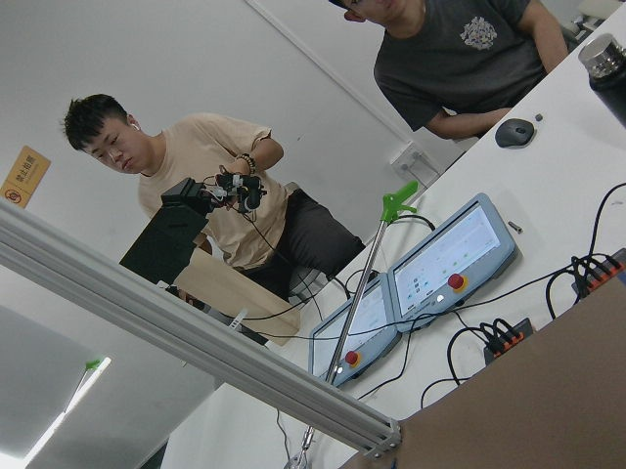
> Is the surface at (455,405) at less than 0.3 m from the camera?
No.
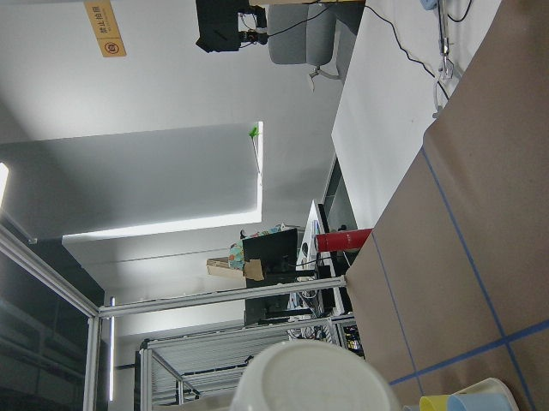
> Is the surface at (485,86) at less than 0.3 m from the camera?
No.
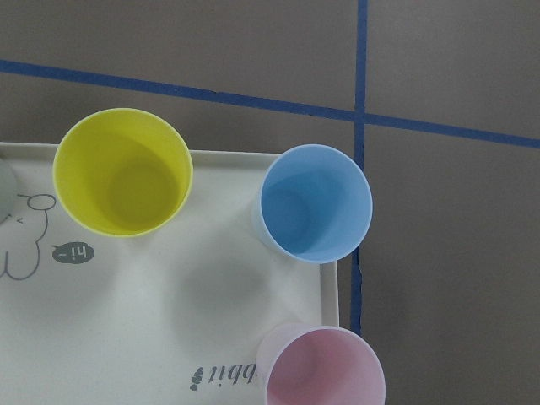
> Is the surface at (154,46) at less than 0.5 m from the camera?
Yes.
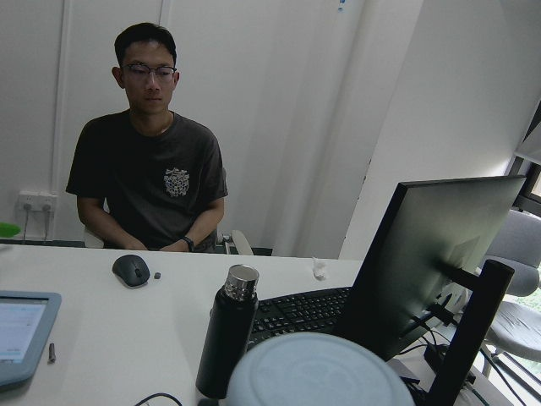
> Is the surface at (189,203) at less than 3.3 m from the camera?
Yes.
